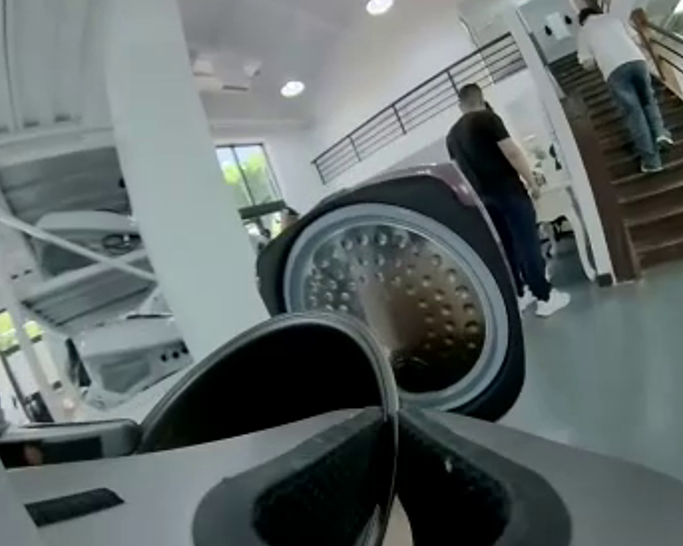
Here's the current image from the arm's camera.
What margin of depth does pixel (401, 124) have over pixel (453, 42)? -> around 4.2 feet
need distance pixel (399, 24) to pixel (347, 70) -> around 5.0 feet
Estimate depth: pixel (357, 26). -> around 17.0 feet
From the camera's point of view, which is nearer: pixel (399, 24) or pixel (347, 70)? -> pixel (399, 24)
Relative to the camera, is pixel (496, 86) nearer than pixel (405, 112)? Return a boolean. -> true
Compute the norm of the vector from pixel (496, 86) to pixel (405, 112). -> around 6.4 feet
So how far is pixel (357, 26) from pixel (453, 42)? -> around 6.8 feet
